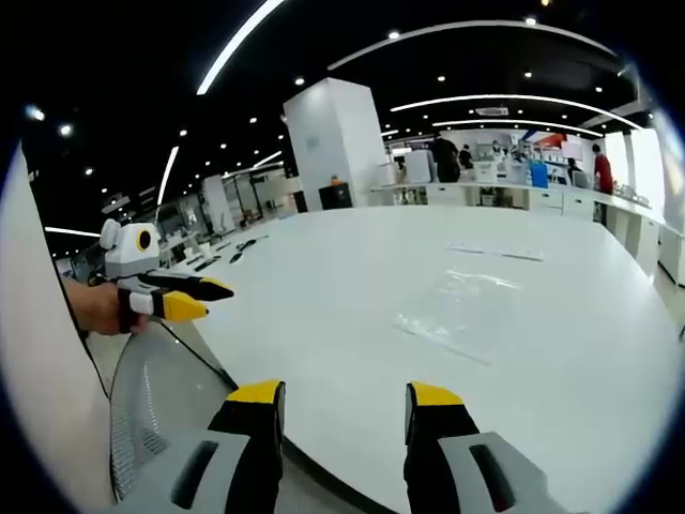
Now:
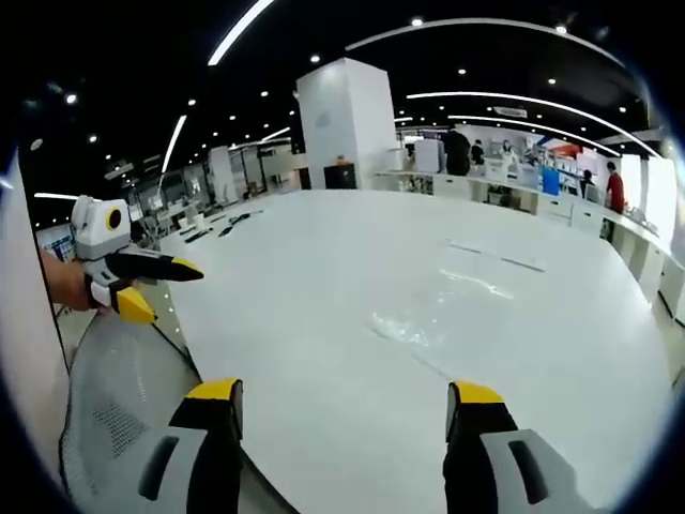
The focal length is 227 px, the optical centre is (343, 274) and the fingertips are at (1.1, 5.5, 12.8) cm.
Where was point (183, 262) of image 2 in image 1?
[212, 281]
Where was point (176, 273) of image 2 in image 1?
[206, 292]
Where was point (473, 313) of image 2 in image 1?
[485, 304]
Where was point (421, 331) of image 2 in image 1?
[442, 325]
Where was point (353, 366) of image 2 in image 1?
[390, 361]
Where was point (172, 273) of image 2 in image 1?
[203, 292]
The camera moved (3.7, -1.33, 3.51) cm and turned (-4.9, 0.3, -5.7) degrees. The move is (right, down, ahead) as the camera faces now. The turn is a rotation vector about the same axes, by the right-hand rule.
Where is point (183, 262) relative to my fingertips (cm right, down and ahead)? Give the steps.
In image 1: (212, 281)
Lens distortion: too large to triangulate
Depth by eye ≈ 23.5 cm
Right of the camera ≈ -20.2 cm
Down from the camera ≈ -1.5 cm
Offset = (right, down, depth) - fingertips = (-20.2, -1.5, 23.5) - (1.1, 5.5, 12.8) = (-21.3, -7.0, 10.7) cm
Between the fingers? no
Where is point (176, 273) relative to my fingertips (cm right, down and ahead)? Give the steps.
In image 1: (206, 292)
Lens distortion: too large to triangulate
Depth by eye ≈ 23.0 cm
Right of the camera ≈ -21.2 cm
Down from the camera ≈ -0.2 cm
Offset = (right, down, depth) - fingertips = (-21.2, -0.2, 23.0) - (1.1, 5.5, 12.8) = (-22.3, -5.7, 10.2) cm
Between the fingers? no
